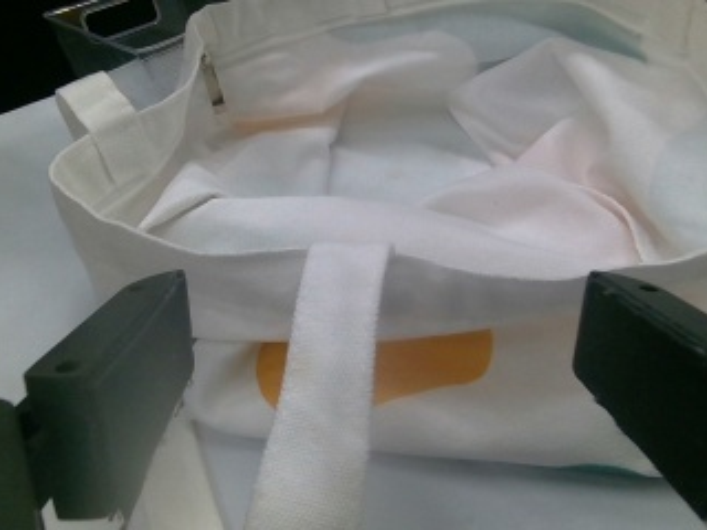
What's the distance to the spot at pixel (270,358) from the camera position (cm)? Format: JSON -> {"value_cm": 19.8}
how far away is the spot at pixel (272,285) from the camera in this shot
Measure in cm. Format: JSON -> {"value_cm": 15.5}
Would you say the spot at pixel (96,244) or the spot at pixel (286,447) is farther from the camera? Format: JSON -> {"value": "spot at pixel (96,244)"}
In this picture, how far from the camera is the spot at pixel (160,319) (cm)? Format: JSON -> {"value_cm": 8.4}
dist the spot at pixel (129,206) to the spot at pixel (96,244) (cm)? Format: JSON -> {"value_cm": 6.2}
